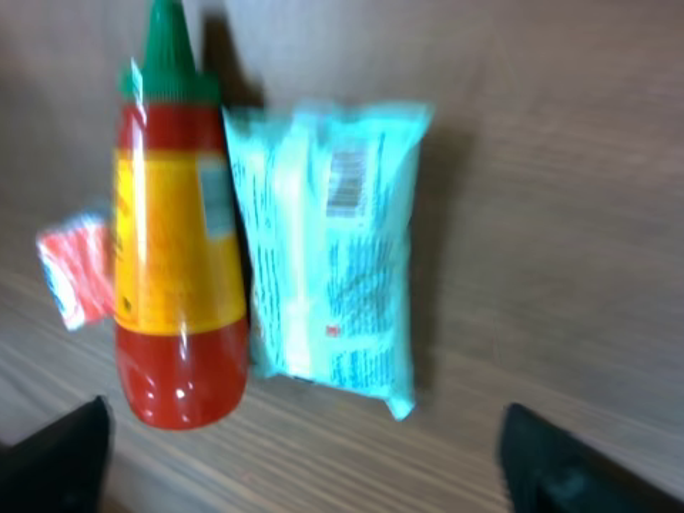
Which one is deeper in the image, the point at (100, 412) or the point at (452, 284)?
the point at (452, 284)
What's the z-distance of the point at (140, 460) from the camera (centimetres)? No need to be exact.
32 centimetres
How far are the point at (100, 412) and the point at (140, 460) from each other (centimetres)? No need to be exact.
28 centimetres
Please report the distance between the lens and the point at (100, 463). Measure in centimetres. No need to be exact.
9 centimetres
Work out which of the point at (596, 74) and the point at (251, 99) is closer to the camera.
the point at (596, 74)
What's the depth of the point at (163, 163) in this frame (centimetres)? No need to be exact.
18 centimetres
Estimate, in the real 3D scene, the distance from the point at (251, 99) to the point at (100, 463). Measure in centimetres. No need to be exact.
16 centimetres
